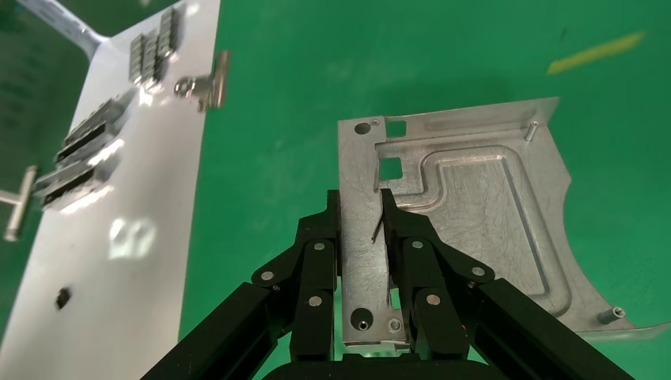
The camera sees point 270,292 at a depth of 9.9 cm.
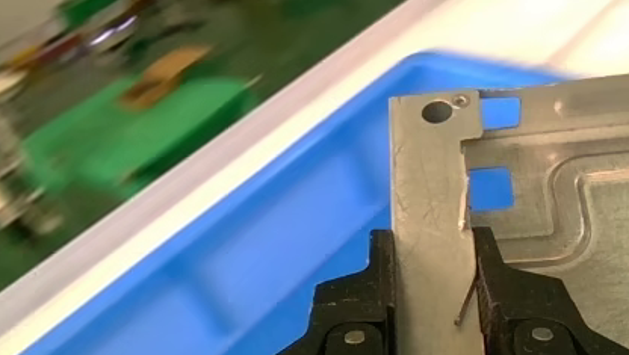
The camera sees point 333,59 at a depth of 57.2 cm.
